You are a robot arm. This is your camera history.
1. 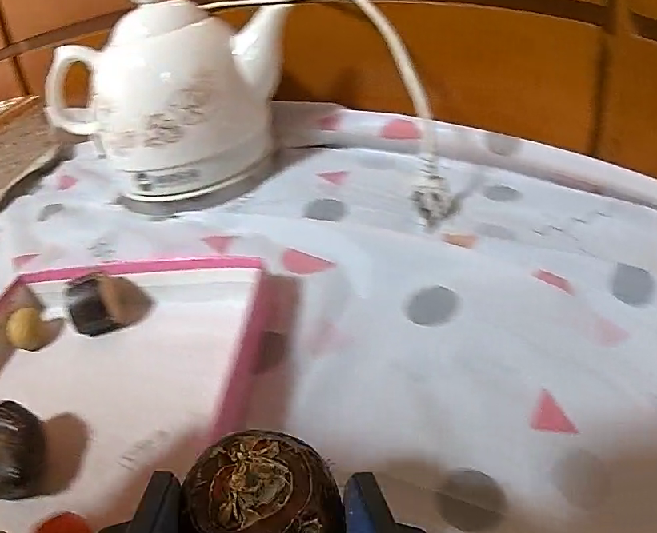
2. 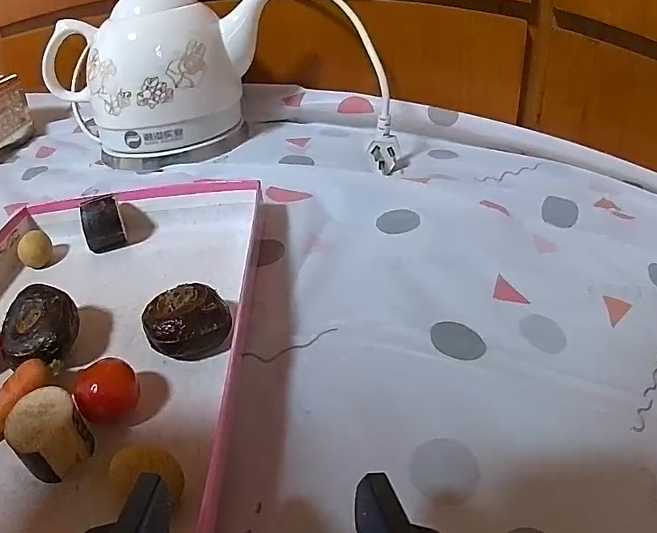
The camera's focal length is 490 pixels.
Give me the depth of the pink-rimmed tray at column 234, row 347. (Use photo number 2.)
~19.5 centimetres

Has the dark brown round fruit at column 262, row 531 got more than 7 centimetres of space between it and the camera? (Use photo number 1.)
Yes

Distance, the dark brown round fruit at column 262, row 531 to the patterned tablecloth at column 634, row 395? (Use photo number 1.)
~21.6 centimetres

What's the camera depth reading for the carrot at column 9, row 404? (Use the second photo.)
~17.8 centimetres

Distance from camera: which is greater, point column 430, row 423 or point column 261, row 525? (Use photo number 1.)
Point column 430, row 423

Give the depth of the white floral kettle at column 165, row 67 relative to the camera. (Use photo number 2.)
~38.2 centimetres

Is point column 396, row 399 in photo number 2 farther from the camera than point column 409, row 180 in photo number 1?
No

